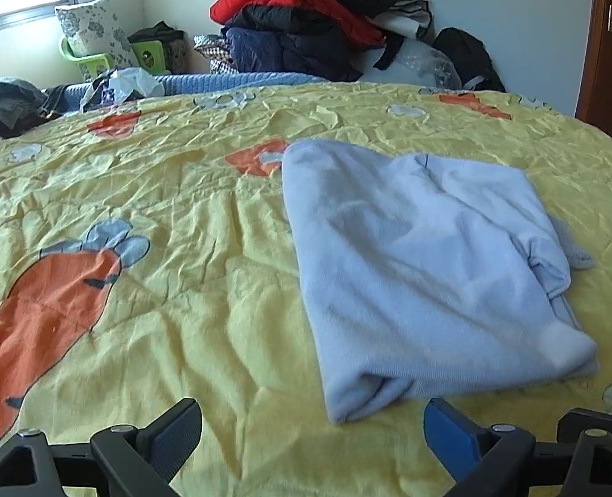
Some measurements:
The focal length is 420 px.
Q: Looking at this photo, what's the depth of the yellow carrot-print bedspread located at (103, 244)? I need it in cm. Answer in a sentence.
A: Looking through the camera, the yellow carrot-print bedspread located at (103, 244) is about 29.5 cm away.
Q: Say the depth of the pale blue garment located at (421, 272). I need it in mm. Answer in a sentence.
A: The estimated depth of the pale blue garment located at (421, 272) from the camera is 228 mm.
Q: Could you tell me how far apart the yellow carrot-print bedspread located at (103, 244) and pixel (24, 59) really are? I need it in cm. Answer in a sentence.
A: As the crow flies, the yellow carrot-print bedspread located at (103, 244) to pixel (24, 59) is 229.4 cm.
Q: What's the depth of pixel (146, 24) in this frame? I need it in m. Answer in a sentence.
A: The distance from the camera to pixel (146, 24) is 2.465 m.
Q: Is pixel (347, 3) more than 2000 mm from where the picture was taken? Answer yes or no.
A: no
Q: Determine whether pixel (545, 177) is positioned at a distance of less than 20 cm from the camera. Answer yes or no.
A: no
